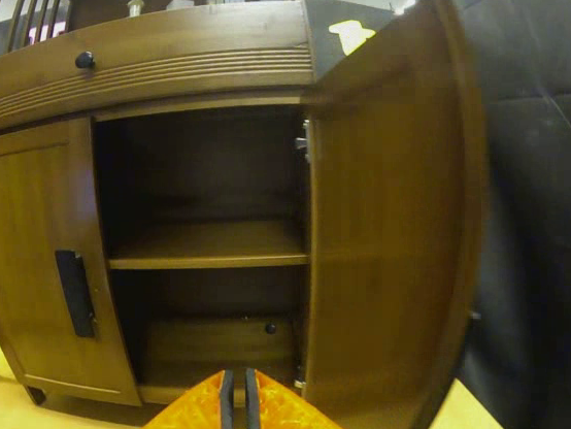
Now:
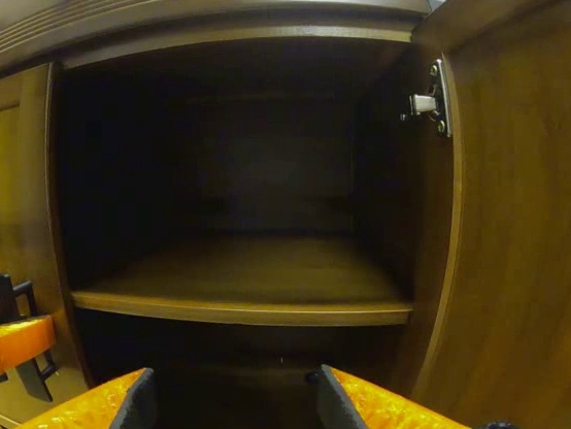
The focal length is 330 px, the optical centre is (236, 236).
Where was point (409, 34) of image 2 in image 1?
[299, 98]
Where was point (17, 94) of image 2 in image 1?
[65, 137]
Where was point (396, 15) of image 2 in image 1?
[293, 87]
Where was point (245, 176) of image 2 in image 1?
[209, 177]
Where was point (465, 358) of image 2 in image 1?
[329, 274]
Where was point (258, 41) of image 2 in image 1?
[213, 108]
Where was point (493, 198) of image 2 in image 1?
[327, 193]
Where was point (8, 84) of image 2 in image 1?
[55, 128]
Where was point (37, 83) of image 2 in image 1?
[80, 130]
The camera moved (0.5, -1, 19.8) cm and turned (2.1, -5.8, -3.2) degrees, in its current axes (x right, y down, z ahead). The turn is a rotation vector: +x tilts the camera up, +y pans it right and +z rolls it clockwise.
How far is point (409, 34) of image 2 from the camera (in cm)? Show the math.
Match in image 1: (299, 98)
Lens distortion: too large to triangulate
Depth by eye ≈ 17.0 cm
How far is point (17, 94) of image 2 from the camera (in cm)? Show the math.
Match in image 1: (65, 137)
Lens distortion: too large to triangulate
Depth by eye ≈ 20.9 cm
